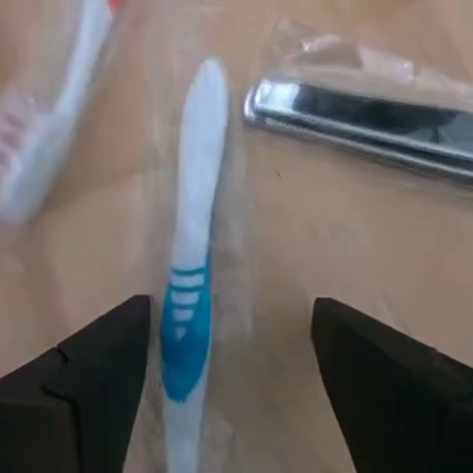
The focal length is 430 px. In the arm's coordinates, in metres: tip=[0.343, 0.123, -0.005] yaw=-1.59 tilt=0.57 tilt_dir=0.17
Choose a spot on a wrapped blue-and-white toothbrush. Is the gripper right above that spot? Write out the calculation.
Wrapped blue-and-white toothbrush: at (187, 275)
Going straight down, the gripper lands at: (241, 311)
Offset right in the picture: about -0.013 m
Offset up in the picture: about 0.009 m
Picture right, in the arm's axes = (cos(yaw), sin(yaw)) = (cos(-1.59), sin(-1.59)) = (-0.019, -1.000)
Picture up, in the arm's axes = (-sin(yaw), cos(yaw)) = (1.000, -0.019)
Move = offset right * picture right + offset up * picture up = -0.013 * (-0.019, -1.000) + 0.009 * (1.000, -0.019) = (0.009, 0.013) m
Goal = tip + move = (0.343, 0.123) + (0.009, 0.013) = (0.352, 0.136) m
Length of the move = sqrt(0.009^2 + 0.013^2) = 0.016 m
Lined up (within 0.02 m)? 0.016 < 0.02, so yes
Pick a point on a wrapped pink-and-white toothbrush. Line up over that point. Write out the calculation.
Wrapped pink-and-white toothbrush: at (26, 138)
Going straight down, the gripper lands at: (241, 311)
Offset right in the picture: about -0.059 m
Offset up in the picture: about 0.047 m
Picture right, in the arm's axes = (cos(yaw), sin(yaw)) = (cos(-1.59), sin(-1.59)) = (-0.019, -1.000)
Picture up, in the arm's axes = (-sin(yaw), cos(yaw)) = (1.000, -0.019)
Move = offset right * picture right + offset up * picture up = -0.059 * (-0.019, -1.000) + 0.047 * (1.000, -0.019) = (0.048, 0.058) m
Goal = tip + move = (0.343, 0.123) + (0.048, 0.058) = (0.391, 0.181) m
Length of the move = sqrt(0.048^2 + 0.058^2) = 0.075 m
Lined up before the move (within 0.02 m)? 0.075 >= 0.02, so no
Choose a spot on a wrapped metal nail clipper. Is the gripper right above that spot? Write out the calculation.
Wrapped metal nail clipper: at (394, 125)
Going straight down, the gripper lands at: (241, 311)
Offset right in the picture: about 0.043 m
Offset up in the picture: about 0.050 m
Picture right, in the arm's axes = (cos(yaw), sin(yaw)) = (cos(-1.59), sin(-1.59)) = (-0.019, -1.000)
Picture up, in the arm's axes = (-sin(yaw), cos(yaw)) = (1.000, -0.019)
Move = offset right * picture right + offset up * picture up = 0.043 * (-0.019, -1.000) + 0.050 * (1.000, -0.019) = (0.049, -0.044) m
Goal = tip + move = (0.343, 0.123) + (0.049, -0.044) = (0.392, 0.079) m
Length of the move = sqrt(0.049^2 + (-0.044)^2) = 0.066 m
Lined up (within 0.02 m)? 0.066 >= 0.02, so no
